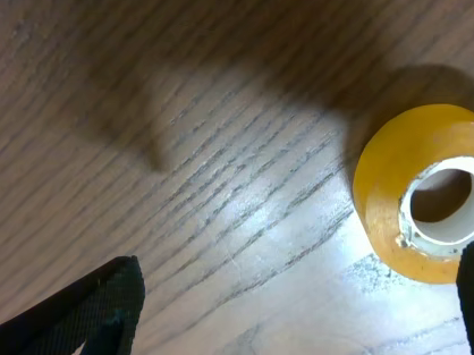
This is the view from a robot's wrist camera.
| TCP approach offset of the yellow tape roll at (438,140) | 2.2 centimetres |
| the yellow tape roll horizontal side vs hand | right |
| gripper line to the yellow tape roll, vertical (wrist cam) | up 3.1 centimetres |
